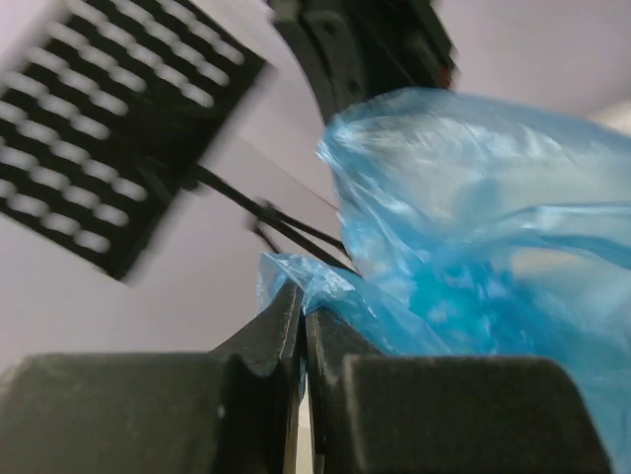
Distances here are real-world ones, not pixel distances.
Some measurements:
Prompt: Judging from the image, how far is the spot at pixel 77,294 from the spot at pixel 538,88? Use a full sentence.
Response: As the crow flies, the spot at pixel 77,294 to the spot at pixel 538,88 is 84.7 cm.

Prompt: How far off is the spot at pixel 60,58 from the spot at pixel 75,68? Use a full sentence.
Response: A string stretched from the spot at pixel 75,68 to the spot at pixel 60,58 would measure 2.1 cm.

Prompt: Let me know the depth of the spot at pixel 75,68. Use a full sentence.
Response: In this image, the depth of the spot at pixel 75,68 is roughly 51.4 cm.

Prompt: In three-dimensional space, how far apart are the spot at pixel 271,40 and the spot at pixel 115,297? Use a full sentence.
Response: The real-world distance between the spot at pixel 271,40 and the spot at pixel 115,297 is approximately 55.3 cm.

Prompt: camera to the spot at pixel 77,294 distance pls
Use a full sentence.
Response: From the viewpoint of this photo, the spot at pixel 77,294 is 66.9 cm away.

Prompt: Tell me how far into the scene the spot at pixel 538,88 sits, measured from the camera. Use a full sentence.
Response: The spot at pixel 538,88 lies at roughly 61.6 cm from the camera.

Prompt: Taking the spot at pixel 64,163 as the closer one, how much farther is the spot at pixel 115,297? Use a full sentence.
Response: Subtracting the depth of the spot at pixel 64,163 from that of the spot at pixel 115,297 gives 19.6 cm.

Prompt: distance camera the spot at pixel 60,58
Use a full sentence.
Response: From the lens, the spot at pixel 60,58 is about 50.9 cm away.

